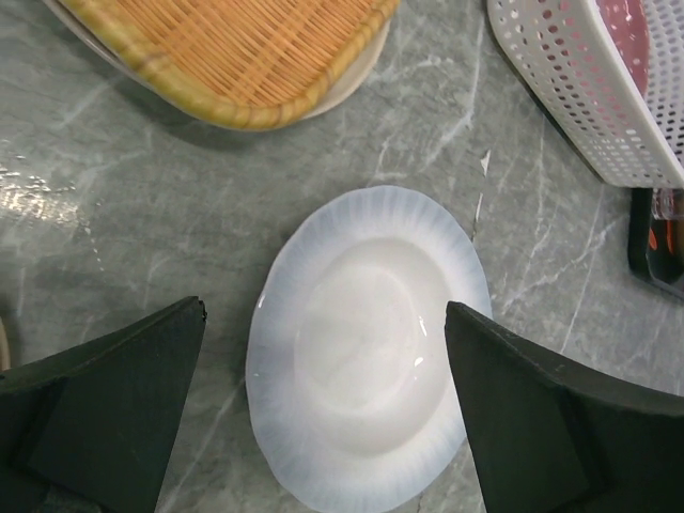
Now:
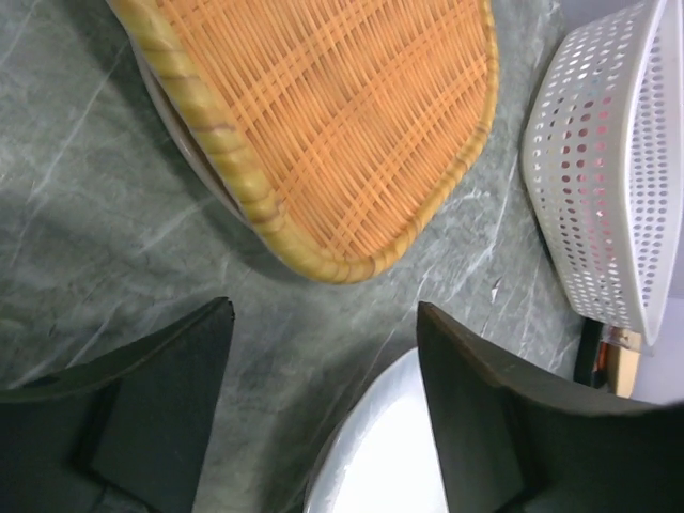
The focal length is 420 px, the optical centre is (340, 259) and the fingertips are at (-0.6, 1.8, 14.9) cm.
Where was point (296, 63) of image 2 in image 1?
out of view
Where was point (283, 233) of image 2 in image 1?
[163, 75]
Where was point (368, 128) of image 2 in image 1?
out of view
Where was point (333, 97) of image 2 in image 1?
out of view
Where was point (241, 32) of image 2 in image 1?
out of view
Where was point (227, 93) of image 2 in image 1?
out of view
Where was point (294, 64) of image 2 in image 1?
out of view
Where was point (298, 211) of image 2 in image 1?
[187, 64]
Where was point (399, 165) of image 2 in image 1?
[303, 22]
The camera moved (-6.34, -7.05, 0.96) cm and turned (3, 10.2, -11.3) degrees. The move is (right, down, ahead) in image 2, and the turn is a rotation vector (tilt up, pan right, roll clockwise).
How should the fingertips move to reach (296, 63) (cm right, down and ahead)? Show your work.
Match in image 1: out of view, so can't triangulate
Depth ≈ 16.2 cm
Right of the camera = (x - centre x) * depth / focal length = (296 - 340) * 16.2 / 420 = -1.7 cm
Down from the camera = (y - centre y) * depth / focal length = (63 - 259) * 16.2 / 420 = -7.6 cm
Offset = (right, down, depth) - fingertips = (-1.7, -7.6, 16.2) - (-0.6, 1.8, 14.9) = (-1.1, -9.4, 1.3) cm
Between the fingers? no
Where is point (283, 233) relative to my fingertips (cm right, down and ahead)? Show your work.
Match in image 1: (163, 75)
Lens distortion: small
Corrected for the turn = (163, 75) rotated by (-3, -10.2, 11.3) degrees = (115, 45)
Disparity in y = 45 - 233 = -188 px
Pixels from centre = 45 - 259 = -214 px
Depth = (focal length * move down - pixels from centre * move ahead) / disparity = (420 * (-7.05) - (-214) * 0.96) / (-188) = (-2961 - (-205.44)) / (-188) = -2755.56 / (-188) = 14.7 cm
Right of the camera = (x - centre x) * depth / focal length = (283 - 340) * 14.7 / 420 = -2.0 cm
Down from the camera = (y - centre y) * depth / focal length = (233 - 259) * 14.7 / 420 = -0.9 cm
Offset = (right, down, depth) - fingertips = (-2.0, -0.9, 14.7) - (-0.6, 1.8, 14.9) = (-1.4, -2.7, -0.2) cm
Between the fingers? no
